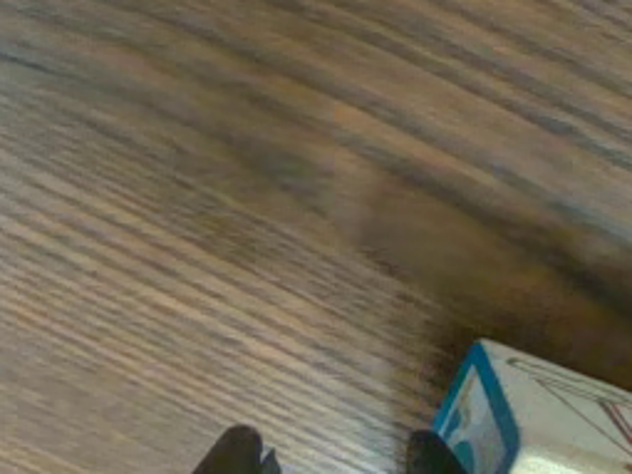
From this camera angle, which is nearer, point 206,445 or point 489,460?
point 489,460

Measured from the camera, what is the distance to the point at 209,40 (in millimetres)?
107

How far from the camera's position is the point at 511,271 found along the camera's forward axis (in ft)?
0.378

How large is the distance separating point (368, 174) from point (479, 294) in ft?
0.078

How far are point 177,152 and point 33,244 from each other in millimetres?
25

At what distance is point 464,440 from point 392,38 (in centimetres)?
5.4

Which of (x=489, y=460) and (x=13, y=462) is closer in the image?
(x=489, y=460)

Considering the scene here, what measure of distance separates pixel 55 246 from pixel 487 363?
0.204 ft

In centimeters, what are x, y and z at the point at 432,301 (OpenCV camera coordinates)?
(1.7, 0.9, 11.7)

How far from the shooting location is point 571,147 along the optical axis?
0.361 feet

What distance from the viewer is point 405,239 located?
114 mm

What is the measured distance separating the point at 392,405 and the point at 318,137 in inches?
1.64

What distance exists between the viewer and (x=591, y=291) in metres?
0.116

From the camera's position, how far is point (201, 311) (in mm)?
118

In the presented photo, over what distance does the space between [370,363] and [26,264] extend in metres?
0.052

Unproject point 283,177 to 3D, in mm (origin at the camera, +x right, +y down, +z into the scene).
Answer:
(-4, -8, 112)

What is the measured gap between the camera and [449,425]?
0.374ft

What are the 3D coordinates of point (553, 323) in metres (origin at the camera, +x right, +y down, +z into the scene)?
(0.035, 0.012, 0.117)

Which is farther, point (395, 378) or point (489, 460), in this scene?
point (395, 378)

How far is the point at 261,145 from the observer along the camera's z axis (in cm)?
11.0

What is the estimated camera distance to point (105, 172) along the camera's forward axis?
0.367ft
